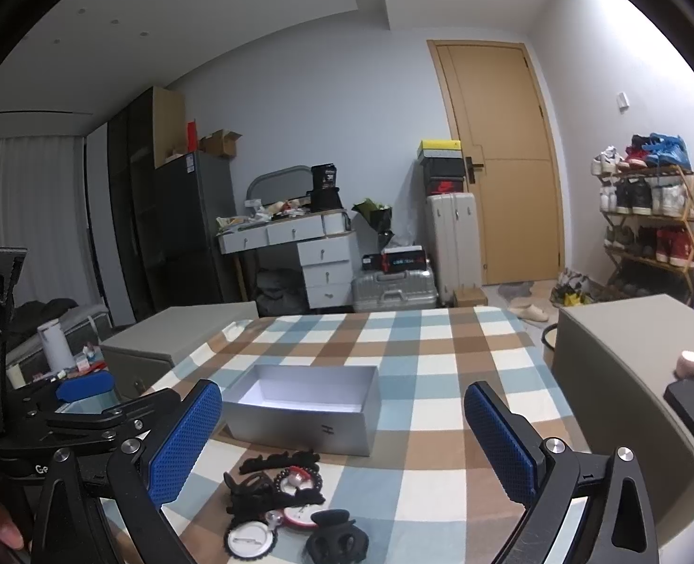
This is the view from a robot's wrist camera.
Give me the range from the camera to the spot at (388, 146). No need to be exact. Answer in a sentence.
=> From where the picture was taken, the spot at (388, 146) is about 206 cm away.
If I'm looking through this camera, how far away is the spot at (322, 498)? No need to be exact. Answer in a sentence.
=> The spot at (322, 498) has a depth from the camera of 22 cm.
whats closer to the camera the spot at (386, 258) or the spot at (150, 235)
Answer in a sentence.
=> Comparing the spot at (386, 258) and the spot at (150, 235), the smaller distance from the camera belongs to the spot at (386, 258).
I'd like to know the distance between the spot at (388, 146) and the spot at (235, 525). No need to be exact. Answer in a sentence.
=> The spot at (388, 146) and the spot at (235, 525) sit about 230 cm from each other.
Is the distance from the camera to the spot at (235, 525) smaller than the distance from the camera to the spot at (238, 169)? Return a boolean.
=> true
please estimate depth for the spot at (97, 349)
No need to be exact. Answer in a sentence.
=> The camera depth at the spot at (97, 349) is 93 cm.
